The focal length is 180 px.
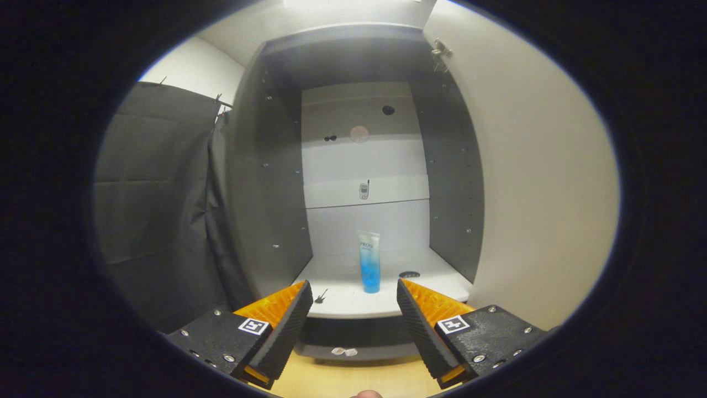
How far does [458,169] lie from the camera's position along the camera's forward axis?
11.58 inches

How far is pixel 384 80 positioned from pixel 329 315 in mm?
710

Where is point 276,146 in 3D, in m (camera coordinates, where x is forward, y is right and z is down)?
(0.325, -0.167, -0.140)

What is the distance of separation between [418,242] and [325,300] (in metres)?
0.321

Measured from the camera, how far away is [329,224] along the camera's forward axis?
486mm

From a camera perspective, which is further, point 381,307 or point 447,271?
point 447,271

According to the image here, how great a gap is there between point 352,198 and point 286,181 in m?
0.182

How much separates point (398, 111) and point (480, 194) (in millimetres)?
388

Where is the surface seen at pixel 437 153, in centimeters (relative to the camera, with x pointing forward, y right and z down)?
(38.2, 18.6, -14.1)

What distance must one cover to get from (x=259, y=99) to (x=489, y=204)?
16.52 inches

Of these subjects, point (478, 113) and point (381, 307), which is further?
point (381, 307)

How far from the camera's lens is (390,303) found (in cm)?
25.3

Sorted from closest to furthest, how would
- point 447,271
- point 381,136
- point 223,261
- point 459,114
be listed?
point 459,114 < point 447,271 < point 381,136 < point 223,261

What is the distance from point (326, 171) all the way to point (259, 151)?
0.753 ft

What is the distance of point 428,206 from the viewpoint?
1.554ft

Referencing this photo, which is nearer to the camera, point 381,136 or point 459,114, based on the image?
point 459,114

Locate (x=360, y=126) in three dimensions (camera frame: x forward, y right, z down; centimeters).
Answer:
(47.1, 0.6, -26.1)

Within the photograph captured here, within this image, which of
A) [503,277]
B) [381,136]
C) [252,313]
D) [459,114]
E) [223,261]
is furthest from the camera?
[223,261]

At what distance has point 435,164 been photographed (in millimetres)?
404

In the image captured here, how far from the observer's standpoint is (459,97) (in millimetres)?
216

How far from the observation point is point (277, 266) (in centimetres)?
28.5

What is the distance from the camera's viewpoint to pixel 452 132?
0.286m

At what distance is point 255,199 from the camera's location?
0.249 m
